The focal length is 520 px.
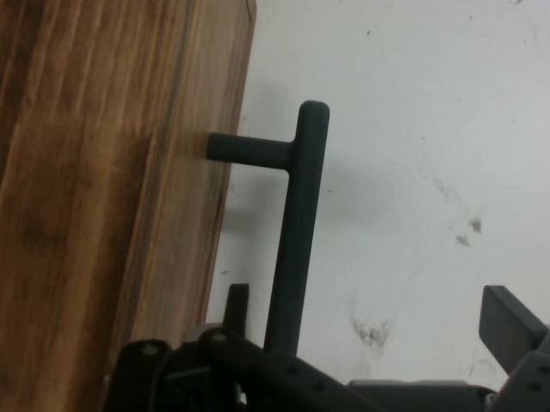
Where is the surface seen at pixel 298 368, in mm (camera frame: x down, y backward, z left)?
(34, -108, -5)

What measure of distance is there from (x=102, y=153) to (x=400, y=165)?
18.8 centimetres

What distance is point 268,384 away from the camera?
0.351ft

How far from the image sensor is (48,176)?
0.174 meters

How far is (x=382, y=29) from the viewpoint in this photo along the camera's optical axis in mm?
323

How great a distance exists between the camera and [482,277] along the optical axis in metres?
0.294

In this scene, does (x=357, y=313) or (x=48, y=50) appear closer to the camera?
(x=48, y=50)

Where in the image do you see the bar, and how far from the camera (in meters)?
(296, 223), 0.230 meters

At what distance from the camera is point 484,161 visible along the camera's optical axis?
1.002ft

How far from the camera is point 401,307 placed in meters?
0.294

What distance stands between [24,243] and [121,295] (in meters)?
0.036

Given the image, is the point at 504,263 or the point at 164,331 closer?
the point at 164,331

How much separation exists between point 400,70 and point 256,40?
9.1 cm

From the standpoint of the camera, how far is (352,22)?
1.065 feet

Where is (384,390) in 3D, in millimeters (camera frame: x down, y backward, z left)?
(39, -109, -23)

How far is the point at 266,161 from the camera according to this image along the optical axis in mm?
243

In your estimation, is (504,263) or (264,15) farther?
(264,15)

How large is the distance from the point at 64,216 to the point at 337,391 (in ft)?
0.371
